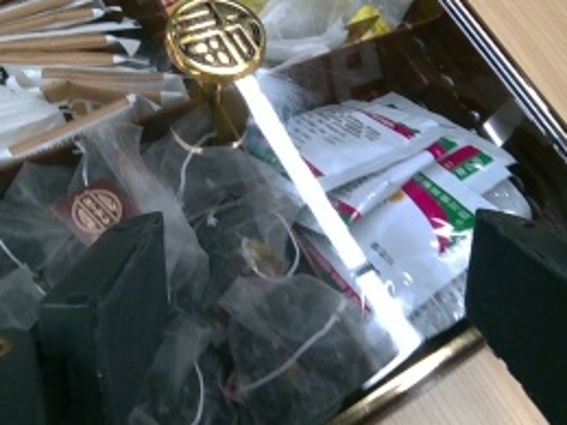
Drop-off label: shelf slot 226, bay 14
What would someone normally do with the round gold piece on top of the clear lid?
Grip it to lift the lid

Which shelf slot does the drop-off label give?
The label gives shelf slot 226.

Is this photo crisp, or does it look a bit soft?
A bit soft and grainy, with bright glare

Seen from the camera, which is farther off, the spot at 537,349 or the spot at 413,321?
the spot at 413,321

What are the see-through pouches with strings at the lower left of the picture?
They look like mesh tea bags filled with dark leaves.

